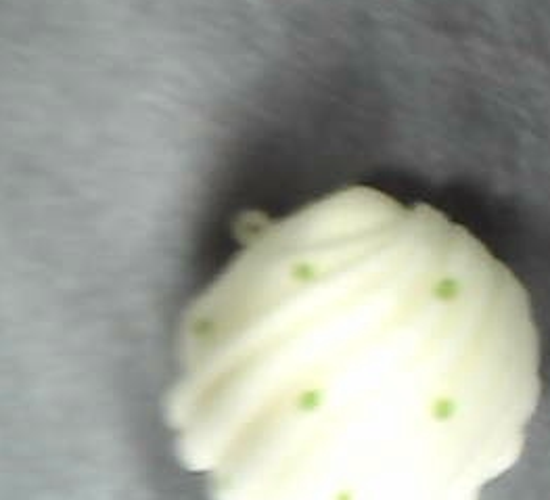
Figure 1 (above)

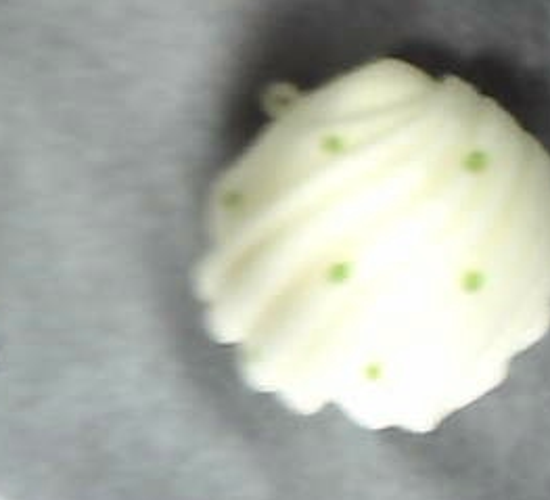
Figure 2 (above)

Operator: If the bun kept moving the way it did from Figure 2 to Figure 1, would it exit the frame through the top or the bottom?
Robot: The bottom
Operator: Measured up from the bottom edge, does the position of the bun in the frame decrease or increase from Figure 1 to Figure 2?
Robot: Increase
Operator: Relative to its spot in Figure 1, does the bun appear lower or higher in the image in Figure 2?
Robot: Higher
